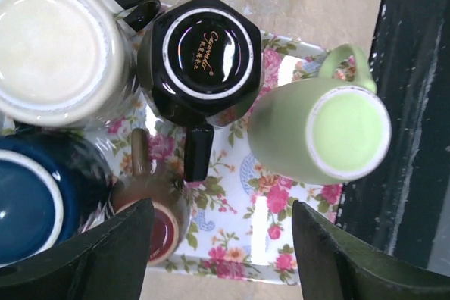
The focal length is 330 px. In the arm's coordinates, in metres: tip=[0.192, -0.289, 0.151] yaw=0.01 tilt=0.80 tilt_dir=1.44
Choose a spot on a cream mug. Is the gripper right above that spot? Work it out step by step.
Cream mug: pixel (46, 48)
Going straight down, the gripper lands at: (206, 174)
Error right in the picture: about -0.091 m
Error up in the picture: about 0.080 m
Picture right, in the arm's axes = (cos(yaw), sin(yaw)) = (cos(0.01), sin(0.01)) = (1.000, 0.010)
Picture up, in the arm's axes = (-sin(yaw), cos(yaw)) = (-0.010, 1.000)
Move = error right * picture right + error up * picture up = -0.091 * (1.000, 0.010) + 0.080 * (-0.010, 1.000) = (-0.092, 0.079) m
Target = tip + move = (0.192, -0.289) + (-0.092, 0.079) = (0.100, -0.210) m
Distance to move = sqrt((-0.092)^2 + 0.079^2) = 0.121 m
Lined up (within 0.02 m)? 0.121 >= 0.02, so no
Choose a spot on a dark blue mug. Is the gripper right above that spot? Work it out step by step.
Dark blue mug: pixel (13, 192)
Going straight down, the gripper lands at: (206, 174)
Error right in the picture: about -0.111 m
Error up in the picture: about 0.001 m
Picture right, in the arm's axes = (cos(yaw), sin(yaw)) = (cos(0.01), sin(0.01)) = (1.000, 0.010)
Picture up, in the arm's axes = (-sin(yaw), cos(yaw)) = (-0.010, 1.000)
Move = error right * picture right + error up * picture up = -0.111 * (1.000, 0.010) + 0.001 * (-0.010, 1.000) = (-0.111, 0.000) m
Target = tip + move = (0.192, -0.289) + (-0.111, 0.000) = (0.081, -0.289) m
Distance to move = sqrt((-0.111)^2 + 0.000^2) = 0.111 m
Lined up (within 0.02 m)? 0.111 >= 0.02, so no
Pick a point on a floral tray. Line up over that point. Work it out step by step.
Floral tray: pixel (235, 246)
Going straight down, the gripper lands at: (206, 174)
Error right in the picture: about 0.027 m
Error up in the picture: about -0.066 m
Picture right, in the arm's axes = (cos(yaw), sin(yaw)) = (cos(0.01), sin(0.01)) = (1.000, 0.010)
Picture up, in the arm's axes = (-sin(yaw), cos(yaw)) = (-0.010, 1.000)
Move = error right * picture right + error up * picture up = 0.027 * (1.000, 0.010) + (-0.066) * (-0.010, 1.000) = (0.028, -0.066) m
Target = tip + move = (0.192, -0.289) + (0.028, -0.066) = (0.220, -0.355) m
Distance to move = sqrt(0.028^2 + (-0.066)^2) = 0.072 m
Lined up before moving (within 0.02 m)? 0.072 >= 0.02, so no
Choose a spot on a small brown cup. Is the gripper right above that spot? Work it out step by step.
Small brown cup: pixel (155, 185)
Going straight down, the gripper lands at: (206, 174)
Error right in the picture: about -0.035 m
Error up in the picture: about 0.001 m
Picture right, in the arm's axes = (cos(yaw), sin(yaw)) = (cos(0.01), sin(0.01)) = (1.000, 0.010)
Picture up, in the arm's axes = (-sin(yaw), cos(yaw)) = (-0.010, 1.000)
Move = error right * picture right + error up * picture up = -0.035 * (1.000, 0.010) + 0.001 * (-0.010, 1.000) = (-0.035, 0.001) m
Target = tip + move = (0.192, -0.289) + (-0.035, 0.001) = (0.157, -0.288) m
Distance to move = sqrt((-0.035)^2 + 0.001^2) = 0.035 m
Lined up (within 0.02 m)? 0.035 >= 0.02, so no
